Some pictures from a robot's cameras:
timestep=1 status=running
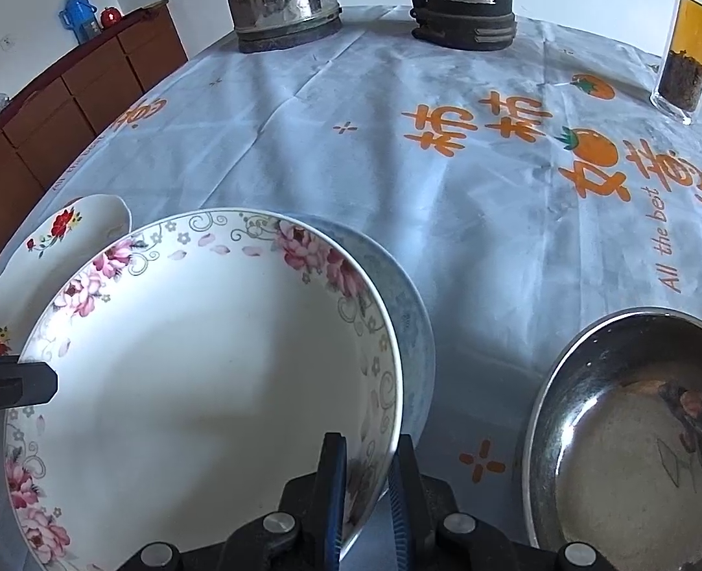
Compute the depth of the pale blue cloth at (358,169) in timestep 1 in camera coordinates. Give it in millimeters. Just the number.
286
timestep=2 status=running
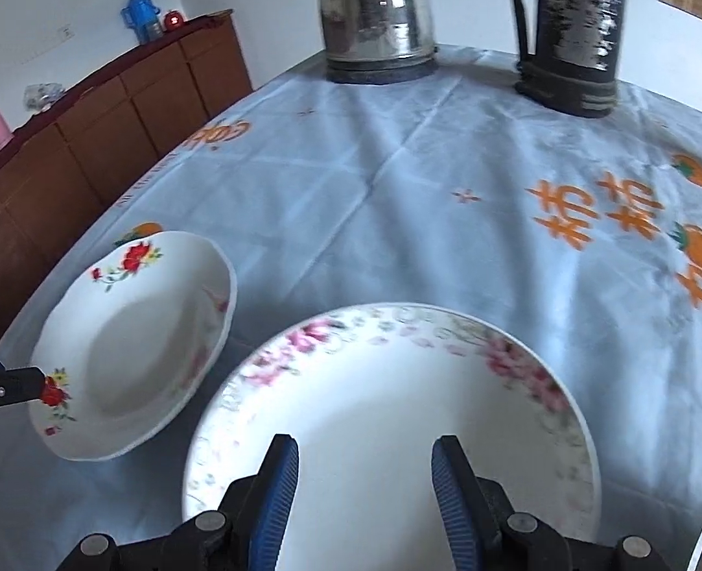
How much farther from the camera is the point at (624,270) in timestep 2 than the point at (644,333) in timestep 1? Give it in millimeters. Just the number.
110
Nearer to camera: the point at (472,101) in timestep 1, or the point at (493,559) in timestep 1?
point at (493,559) in timestep 1
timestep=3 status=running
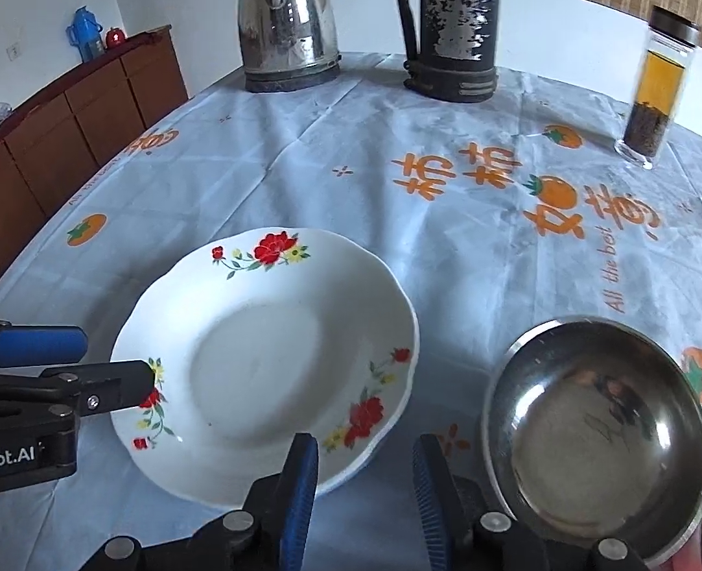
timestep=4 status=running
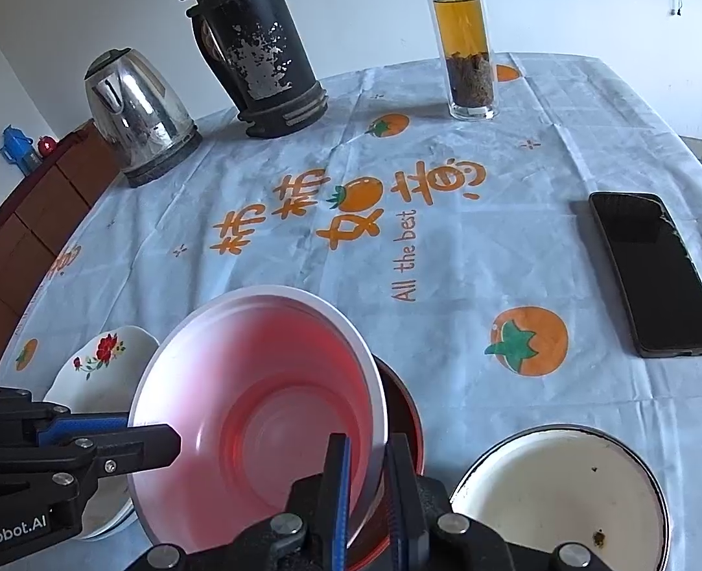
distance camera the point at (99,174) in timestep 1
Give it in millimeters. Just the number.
373
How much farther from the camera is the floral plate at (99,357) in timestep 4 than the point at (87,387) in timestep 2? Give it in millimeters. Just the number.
65
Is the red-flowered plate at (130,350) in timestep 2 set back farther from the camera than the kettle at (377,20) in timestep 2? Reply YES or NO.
NO
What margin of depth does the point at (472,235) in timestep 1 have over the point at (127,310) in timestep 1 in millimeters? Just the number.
61
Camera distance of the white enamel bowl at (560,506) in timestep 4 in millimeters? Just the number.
167
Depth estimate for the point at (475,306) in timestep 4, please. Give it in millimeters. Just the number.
268
